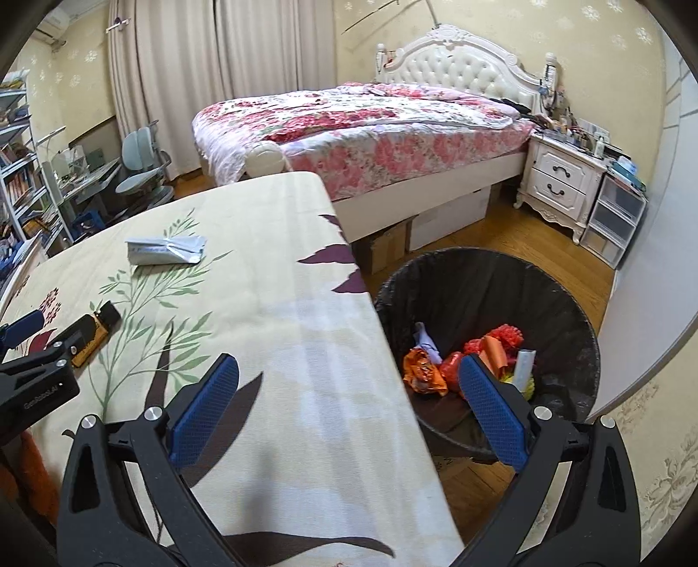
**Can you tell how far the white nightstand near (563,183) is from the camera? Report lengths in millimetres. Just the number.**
1162

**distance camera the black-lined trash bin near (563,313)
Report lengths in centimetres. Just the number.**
26.4

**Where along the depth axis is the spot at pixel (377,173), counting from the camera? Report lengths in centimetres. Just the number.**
78.8

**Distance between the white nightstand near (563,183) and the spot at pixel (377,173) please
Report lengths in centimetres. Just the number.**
129.1

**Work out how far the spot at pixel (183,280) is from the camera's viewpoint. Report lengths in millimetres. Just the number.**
211

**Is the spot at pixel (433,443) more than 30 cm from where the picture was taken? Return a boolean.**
False

